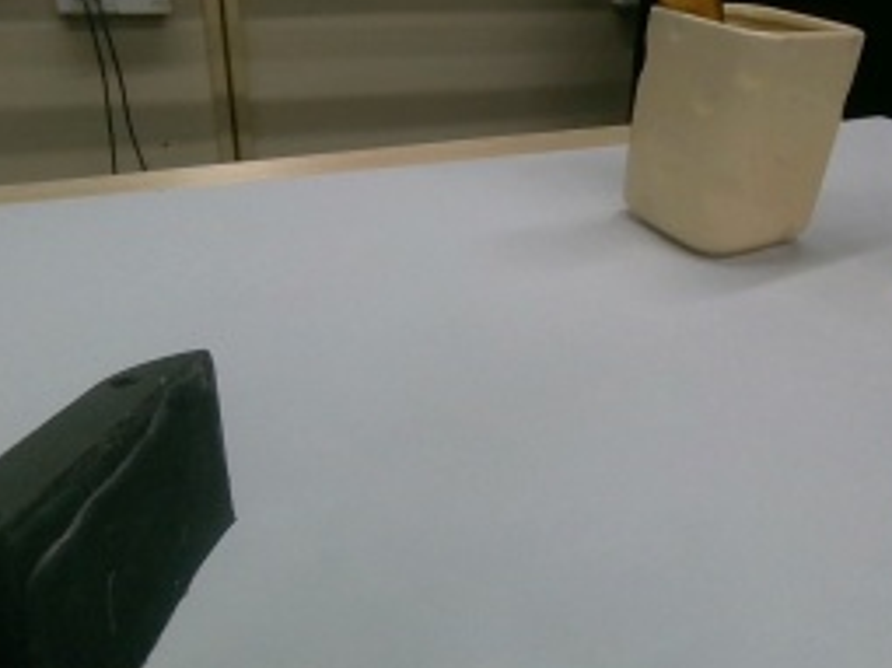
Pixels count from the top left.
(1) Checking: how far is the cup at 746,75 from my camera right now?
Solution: About 33.1 centimeters.
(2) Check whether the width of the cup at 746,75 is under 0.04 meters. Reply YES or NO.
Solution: NO.
